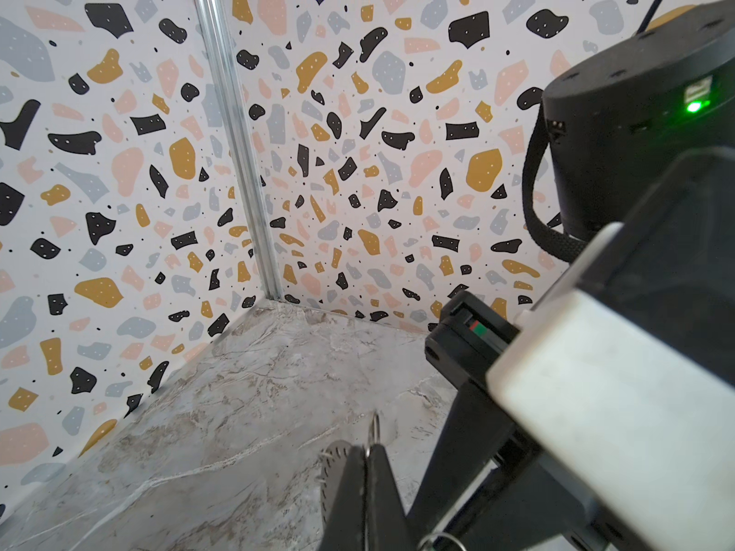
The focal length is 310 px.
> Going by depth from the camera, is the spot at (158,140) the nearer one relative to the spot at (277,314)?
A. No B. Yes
B. Yes
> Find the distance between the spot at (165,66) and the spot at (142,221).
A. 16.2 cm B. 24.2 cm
B. 24.2 cm
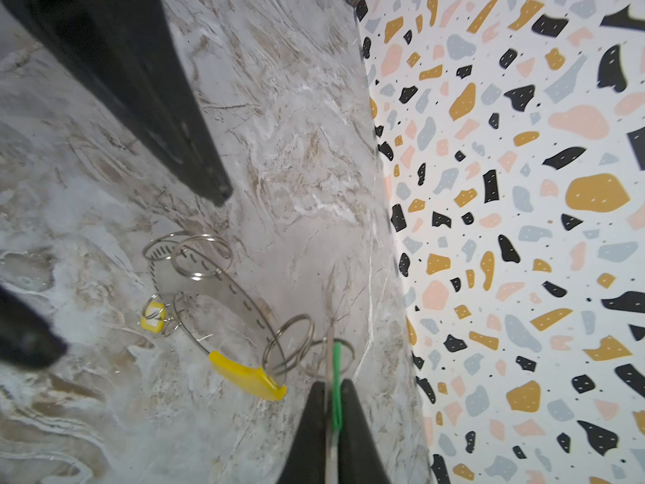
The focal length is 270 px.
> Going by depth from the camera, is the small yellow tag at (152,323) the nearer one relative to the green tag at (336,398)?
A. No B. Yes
A. No
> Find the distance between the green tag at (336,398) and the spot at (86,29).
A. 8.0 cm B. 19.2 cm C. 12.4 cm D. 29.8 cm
C. 12.4 cm
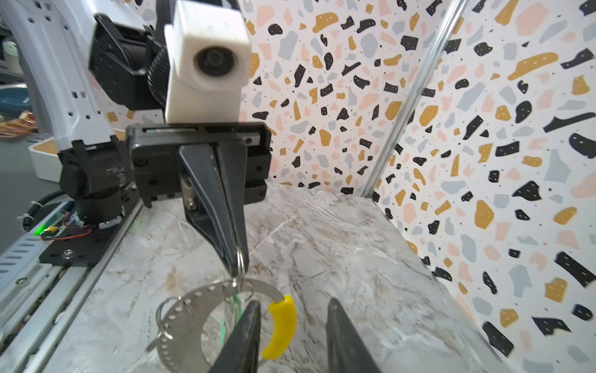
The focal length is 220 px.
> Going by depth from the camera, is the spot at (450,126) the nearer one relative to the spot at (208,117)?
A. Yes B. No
B. No
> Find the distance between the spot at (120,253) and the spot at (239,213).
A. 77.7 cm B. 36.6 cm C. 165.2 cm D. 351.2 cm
B. 36.6 cm
